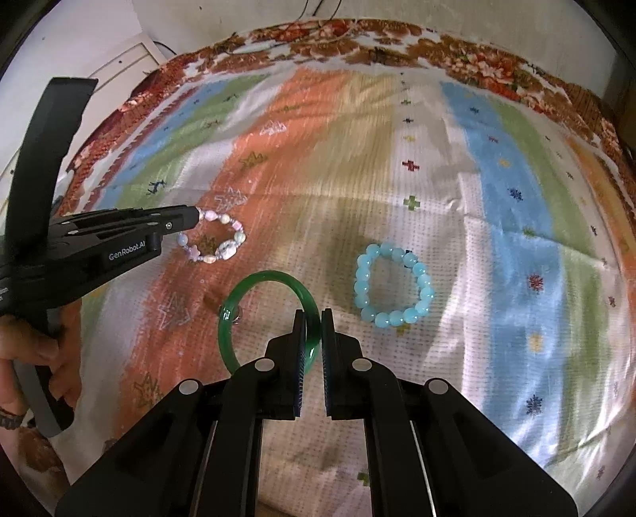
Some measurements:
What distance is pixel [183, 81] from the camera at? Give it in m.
0.548 m
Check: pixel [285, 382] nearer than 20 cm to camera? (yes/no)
yes
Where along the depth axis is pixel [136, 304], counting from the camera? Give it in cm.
19.9 cm
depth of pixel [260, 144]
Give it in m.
0.299 m
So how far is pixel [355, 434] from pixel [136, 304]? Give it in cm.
23.3 cm
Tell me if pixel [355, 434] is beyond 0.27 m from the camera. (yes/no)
no
